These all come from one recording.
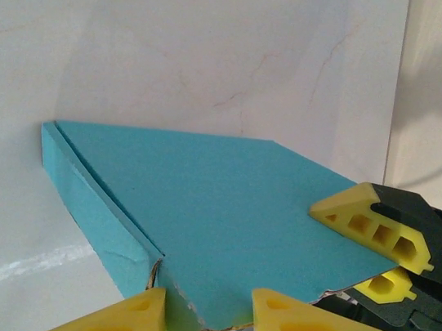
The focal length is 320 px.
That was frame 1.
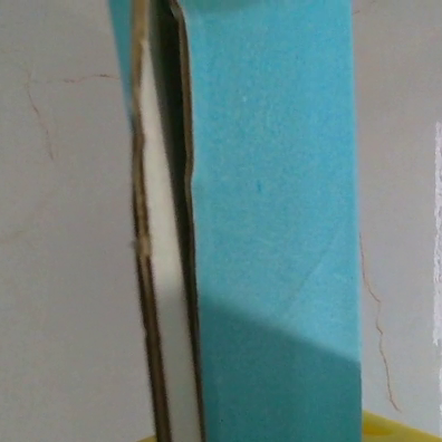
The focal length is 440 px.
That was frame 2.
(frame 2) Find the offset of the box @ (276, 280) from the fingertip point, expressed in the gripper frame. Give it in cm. 0.2 left, 4.6 up, 1.8 back
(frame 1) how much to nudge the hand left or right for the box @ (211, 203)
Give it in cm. 0.2 right
